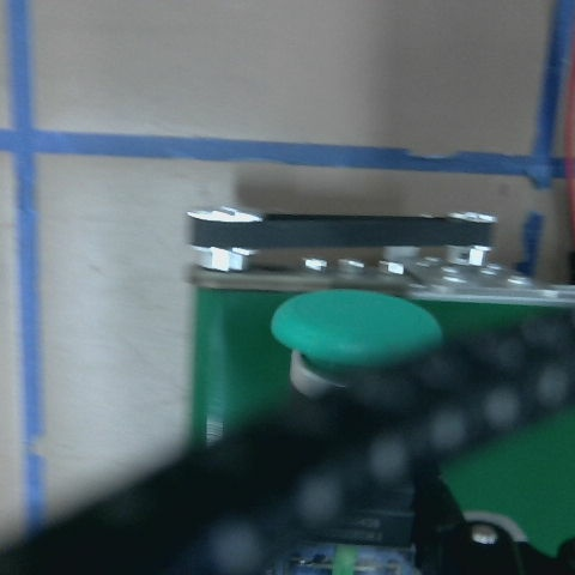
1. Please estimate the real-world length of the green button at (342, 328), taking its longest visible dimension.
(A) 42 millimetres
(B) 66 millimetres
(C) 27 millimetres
A
